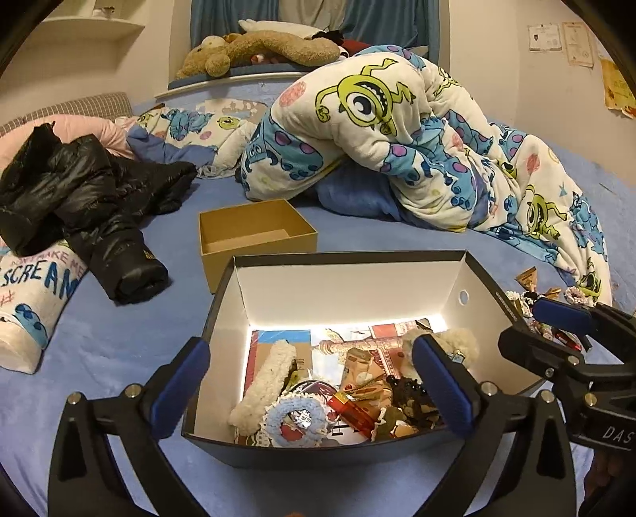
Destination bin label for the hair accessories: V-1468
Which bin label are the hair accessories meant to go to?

V-1468

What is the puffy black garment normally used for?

Keeping warm outdoors

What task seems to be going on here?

Small accessories seem to be getting sorted between containers.

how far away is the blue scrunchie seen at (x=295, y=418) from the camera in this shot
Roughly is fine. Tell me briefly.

Somewhere near 21 cm.

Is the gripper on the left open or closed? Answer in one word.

Open

